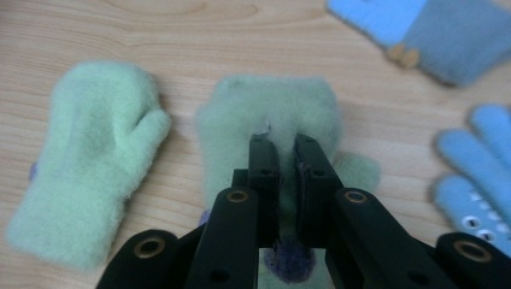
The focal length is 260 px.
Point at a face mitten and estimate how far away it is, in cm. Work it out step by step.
Position in the image: (109, 125)
Edge pixels: (60, 263), (126, 63)
Span in the image = √((126 − 60)² + (263 − 63)²) = 211 px
True span ≈ 11.0 cm
Distance from the camera = focal length × true span / span in the image = 260 × 11.0 / 211 = 13.6 cm
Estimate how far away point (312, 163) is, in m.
0.08
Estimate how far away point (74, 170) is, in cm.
13.6
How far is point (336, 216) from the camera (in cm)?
6.8
